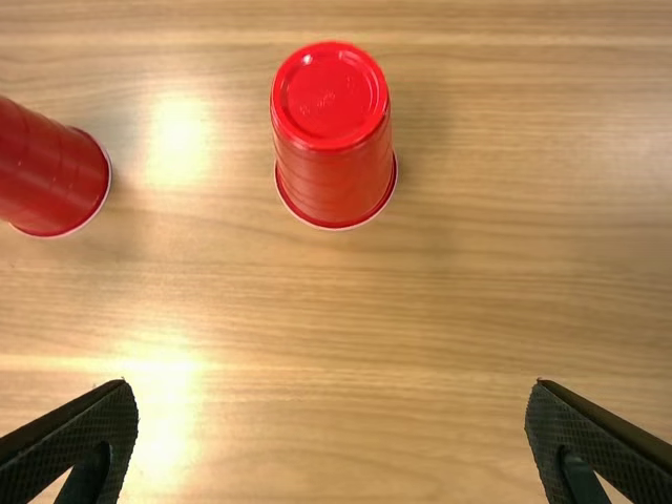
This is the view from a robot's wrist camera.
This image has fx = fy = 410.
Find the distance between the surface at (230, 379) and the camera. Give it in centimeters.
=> Along the camera's viewing axis, the surface at (230, 379) is 30.5 cm out.
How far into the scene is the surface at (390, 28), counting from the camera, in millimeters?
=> The distance between the lens and the surface at (390, 28) is 342 mm.
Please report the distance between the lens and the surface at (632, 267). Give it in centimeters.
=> Looking through the camera, the surface at (632, 267) is about 30.4 cm away.
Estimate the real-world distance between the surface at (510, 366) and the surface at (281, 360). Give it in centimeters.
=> The distance separating the surface at (510, 366) and the surface at (281, 360) is roughly 16.9 cm.
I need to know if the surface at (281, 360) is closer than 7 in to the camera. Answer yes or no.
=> No
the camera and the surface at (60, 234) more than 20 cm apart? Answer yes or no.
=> Yes
